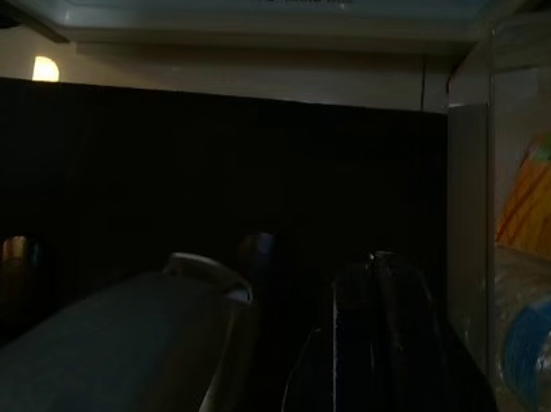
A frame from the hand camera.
Q1. Judge whether the spot at pixel (148, 86) lies more than 500 millimetres away from the camera. (yes/no)
A1. Yes

Q2. Camera-to-spot at pixel (485, 61) range in millimetres?
A2. 265 millimetres

Q3. The spot at pixel (389, 274) — depth in millimetres?
A3. 89 millimetres

Q4. Answer this for the image: the spot at pixel (34, 270) closer to the camera than the spot at pixel (512, 200)? (yes/no)
A4. No

Q5. Given 400 millimetres, is the spot at pixel (315, 101) nearer the camera than that? (yes/no)
A5. No

